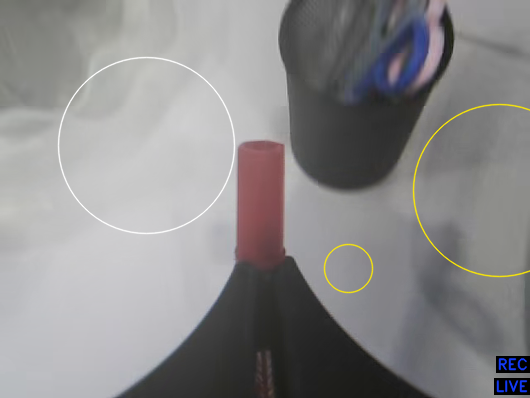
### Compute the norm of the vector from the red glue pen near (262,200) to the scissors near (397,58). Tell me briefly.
~13.5 cm

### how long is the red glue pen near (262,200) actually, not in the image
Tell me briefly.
It measures roughly 3.3 cm.

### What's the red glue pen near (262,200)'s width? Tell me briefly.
I'd say 1.2 cm.

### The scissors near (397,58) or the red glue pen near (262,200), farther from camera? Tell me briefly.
the scissors

